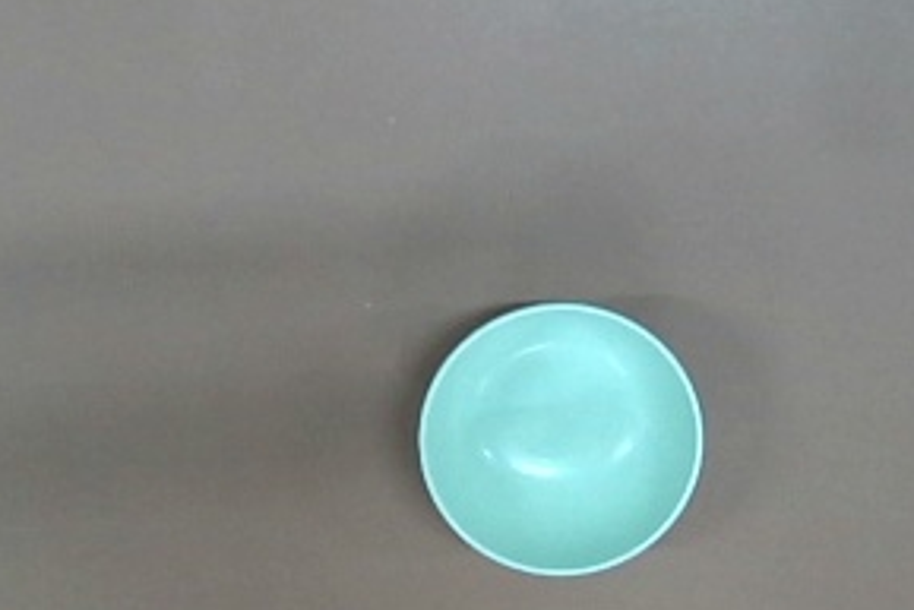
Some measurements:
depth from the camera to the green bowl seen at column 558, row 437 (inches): 25
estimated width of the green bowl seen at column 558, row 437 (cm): 14
